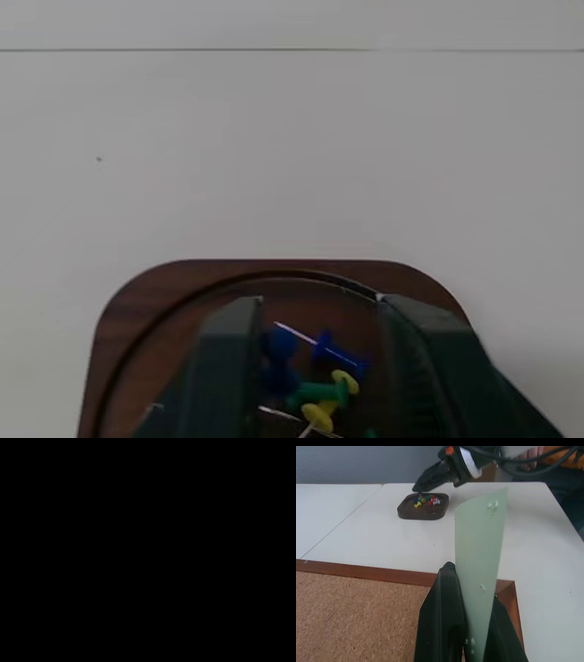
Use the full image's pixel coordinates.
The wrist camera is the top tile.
measured depth of the surface at [238, 347] (inches) ... 2.9
closest between the surface at [421, 284] and the surface at [455, 433] ... surface at [455, 433]
the surface at [107, 409] observed depth (inches) ... 5.2
estimated 3D distance, the surface at [107, 409] to the surface at [238, 347] (inches) ... 3.0
